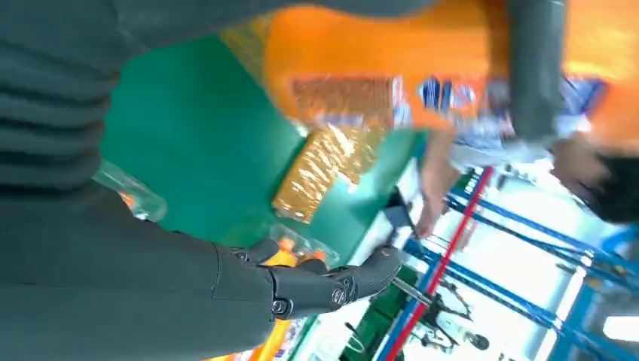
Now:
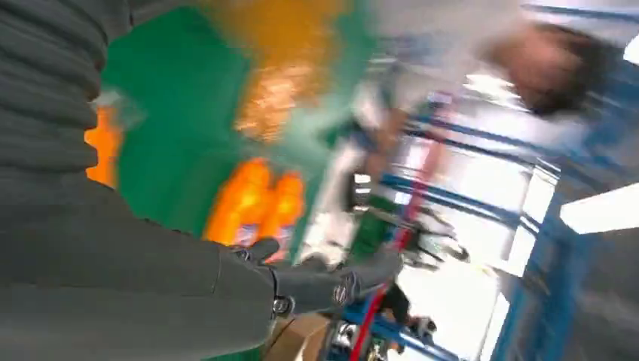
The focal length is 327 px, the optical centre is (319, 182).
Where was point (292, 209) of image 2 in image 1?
hidden
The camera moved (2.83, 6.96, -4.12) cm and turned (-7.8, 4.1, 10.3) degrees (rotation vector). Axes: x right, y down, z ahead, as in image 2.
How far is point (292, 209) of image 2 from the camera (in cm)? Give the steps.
In image 1: hidden, so can't triangulate
Depth by eye ≈ 59.5 cm
